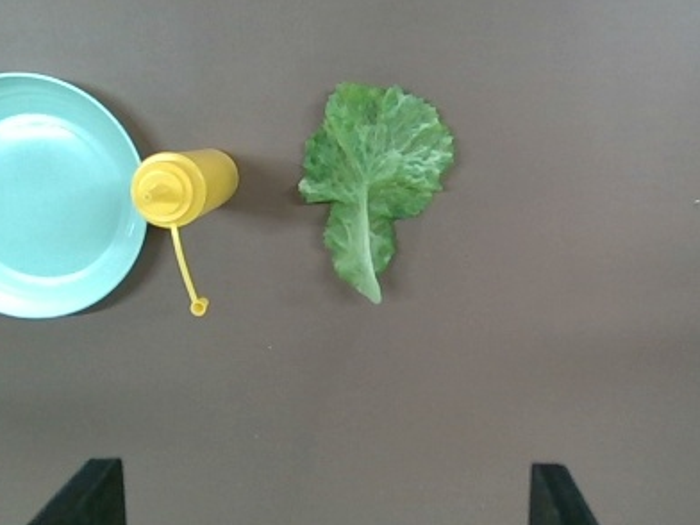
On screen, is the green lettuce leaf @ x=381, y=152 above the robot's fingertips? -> yes
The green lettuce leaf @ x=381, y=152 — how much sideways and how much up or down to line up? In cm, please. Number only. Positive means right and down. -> (1.6, -7.4)
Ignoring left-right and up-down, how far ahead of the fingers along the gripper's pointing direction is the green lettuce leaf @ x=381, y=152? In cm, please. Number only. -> 39.9
